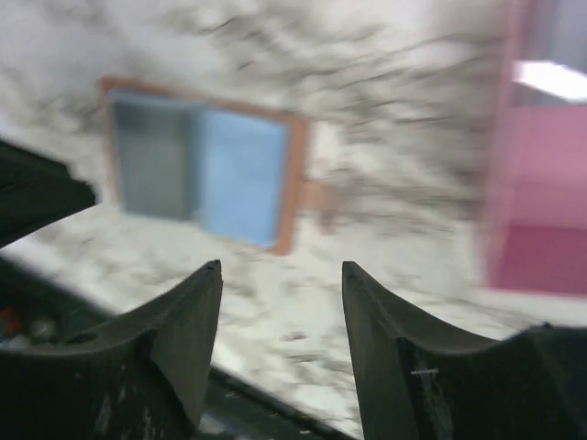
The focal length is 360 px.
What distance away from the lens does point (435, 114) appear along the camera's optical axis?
0.676ft

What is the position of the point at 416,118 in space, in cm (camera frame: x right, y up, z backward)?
(7.1, 6.1, -21.0)

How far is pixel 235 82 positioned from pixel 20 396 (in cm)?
21.8

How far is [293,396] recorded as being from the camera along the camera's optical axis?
0.356 m

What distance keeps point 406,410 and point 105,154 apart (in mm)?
297

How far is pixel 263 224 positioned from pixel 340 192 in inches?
2.34

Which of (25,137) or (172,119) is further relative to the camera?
(25,137)

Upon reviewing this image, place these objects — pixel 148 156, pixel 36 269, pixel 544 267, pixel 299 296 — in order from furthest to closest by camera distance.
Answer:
1. pixel 36 269
2. pixel 299 296
3. pixel 148 156
4. pixel 544 267

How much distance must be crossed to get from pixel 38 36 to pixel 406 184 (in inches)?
11.09

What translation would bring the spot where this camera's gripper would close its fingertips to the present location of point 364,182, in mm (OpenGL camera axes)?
(51, 46, -87)

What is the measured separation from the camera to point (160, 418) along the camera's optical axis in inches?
3.10

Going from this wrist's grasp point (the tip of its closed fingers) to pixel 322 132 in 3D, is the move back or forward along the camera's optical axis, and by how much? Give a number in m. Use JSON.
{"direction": "forward", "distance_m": 0.080}

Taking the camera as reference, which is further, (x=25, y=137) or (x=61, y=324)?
(x=61, y=324)

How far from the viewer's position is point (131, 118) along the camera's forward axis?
24.5 centimetres

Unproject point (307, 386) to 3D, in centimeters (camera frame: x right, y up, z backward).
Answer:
(1.1, -15.7, -34.2)

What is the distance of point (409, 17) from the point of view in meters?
0.189

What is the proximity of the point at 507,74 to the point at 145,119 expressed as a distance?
0.221m

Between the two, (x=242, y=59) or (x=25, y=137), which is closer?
(x=242, y=59)

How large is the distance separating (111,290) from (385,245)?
0.919 feet

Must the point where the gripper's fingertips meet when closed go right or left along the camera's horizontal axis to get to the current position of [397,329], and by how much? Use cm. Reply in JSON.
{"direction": "right", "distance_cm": 2.8}

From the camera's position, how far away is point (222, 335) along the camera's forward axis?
13.59 inches

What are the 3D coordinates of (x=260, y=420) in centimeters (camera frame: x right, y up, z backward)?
(-3.9, -21.6, -39.1)

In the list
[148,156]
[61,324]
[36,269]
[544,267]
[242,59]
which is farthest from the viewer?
[61,324]

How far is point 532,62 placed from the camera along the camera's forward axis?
0.181m

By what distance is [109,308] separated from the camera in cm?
37.9

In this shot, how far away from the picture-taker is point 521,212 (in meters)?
0.214

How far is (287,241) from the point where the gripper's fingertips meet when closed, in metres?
0.124
